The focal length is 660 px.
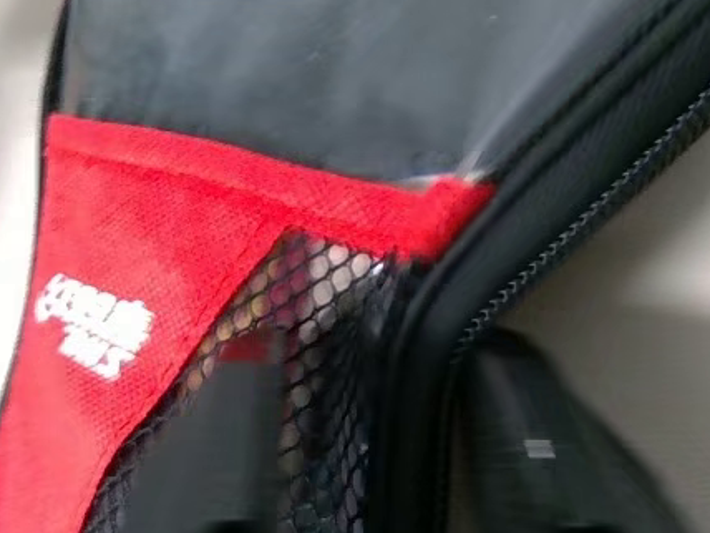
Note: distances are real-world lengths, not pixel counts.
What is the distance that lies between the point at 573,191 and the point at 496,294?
1.5 cm

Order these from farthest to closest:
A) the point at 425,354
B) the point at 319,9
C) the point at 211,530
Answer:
the point at 319,9, the point at 425,354, the point at 211,530

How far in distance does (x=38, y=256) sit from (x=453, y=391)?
9.4 cm

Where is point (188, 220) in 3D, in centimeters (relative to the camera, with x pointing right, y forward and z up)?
(-2.8, 11.0, 0.8)

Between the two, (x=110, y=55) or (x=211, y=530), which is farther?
(x=110, y=55)

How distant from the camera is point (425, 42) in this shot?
0.324 ft

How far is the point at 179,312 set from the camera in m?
0.107

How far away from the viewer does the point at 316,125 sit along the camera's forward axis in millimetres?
105

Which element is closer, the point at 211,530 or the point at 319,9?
the point at 211,530

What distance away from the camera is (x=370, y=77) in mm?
102

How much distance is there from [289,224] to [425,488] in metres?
0.042

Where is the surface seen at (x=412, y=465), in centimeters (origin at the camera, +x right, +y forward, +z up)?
(0.7, 8.5, -2.6)

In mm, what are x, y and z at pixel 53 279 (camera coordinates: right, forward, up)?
(-60, 127, -3)

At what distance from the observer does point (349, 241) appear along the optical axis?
9.2 cm

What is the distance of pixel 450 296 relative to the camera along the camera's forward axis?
0.269 feet

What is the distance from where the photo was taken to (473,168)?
8.4 cm

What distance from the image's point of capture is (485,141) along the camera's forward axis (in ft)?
0.284

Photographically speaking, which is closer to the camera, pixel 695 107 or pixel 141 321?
pixel 695 107

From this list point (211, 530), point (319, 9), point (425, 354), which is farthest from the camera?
point (319, 9)

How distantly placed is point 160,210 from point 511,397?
0.228ft

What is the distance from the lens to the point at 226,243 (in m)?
0.105

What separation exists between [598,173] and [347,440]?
0.046 m
